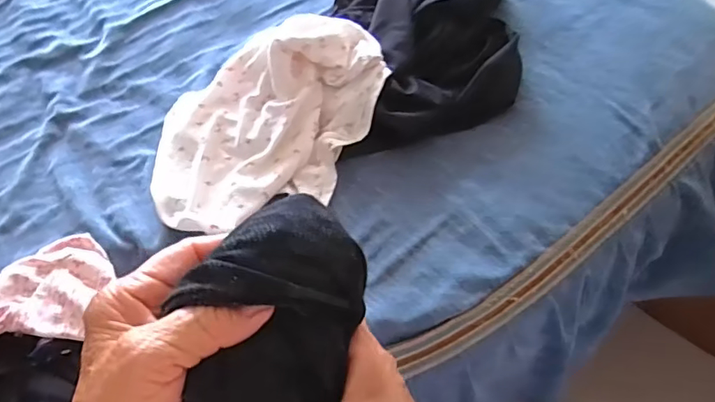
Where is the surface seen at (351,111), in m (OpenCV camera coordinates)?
(-0.007, -0.089, 0.530)

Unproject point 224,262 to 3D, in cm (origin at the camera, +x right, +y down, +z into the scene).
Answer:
(-5.7, 2.7, 22.5)

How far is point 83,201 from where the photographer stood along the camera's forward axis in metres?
0.524

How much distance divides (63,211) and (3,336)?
14.9cm

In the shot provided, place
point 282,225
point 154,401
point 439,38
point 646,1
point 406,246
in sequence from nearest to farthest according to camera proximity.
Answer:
point 154,401 < point 282,225 < point 406,246 < point 439,38 < point 646,1

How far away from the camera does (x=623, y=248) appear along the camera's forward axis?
1.681 feet

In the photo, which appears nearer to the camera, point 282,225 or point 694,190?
point 282,225

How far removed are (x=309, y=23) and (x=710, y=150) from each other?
0.439 metres

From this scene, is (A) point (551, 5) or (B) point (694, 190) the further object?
(A) point (551, 5)

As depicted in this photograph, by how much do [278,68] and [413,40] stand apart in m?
0.153

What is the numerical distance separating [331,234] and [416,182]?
0.913ft

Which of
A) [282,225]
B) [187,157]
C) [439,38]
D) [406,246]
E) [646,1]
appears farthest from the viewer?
[646,1]

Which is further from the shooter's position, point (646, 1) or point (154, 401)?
point (646, 1)

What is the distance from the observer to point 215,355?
0.223 meters

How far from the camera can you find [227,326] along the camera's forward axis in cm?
22.4

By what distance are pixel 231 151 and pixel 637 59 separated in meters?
0.454

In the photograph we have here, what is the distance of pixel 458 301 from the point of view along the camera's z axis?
434mm

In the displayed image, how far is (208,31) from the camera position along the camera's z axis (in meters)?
0.680

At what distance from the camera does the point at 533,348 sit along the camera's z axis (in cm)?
48.5

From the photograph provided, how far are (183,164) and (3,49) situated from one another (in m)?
0.355

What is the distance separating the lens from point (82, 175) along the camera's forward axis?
547mm

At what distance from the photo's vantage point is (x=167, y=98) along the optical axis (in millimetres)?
617

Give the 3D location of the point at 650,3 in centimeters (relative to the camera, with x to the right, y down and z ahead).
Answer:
(34.5, -23.4, 65.0)
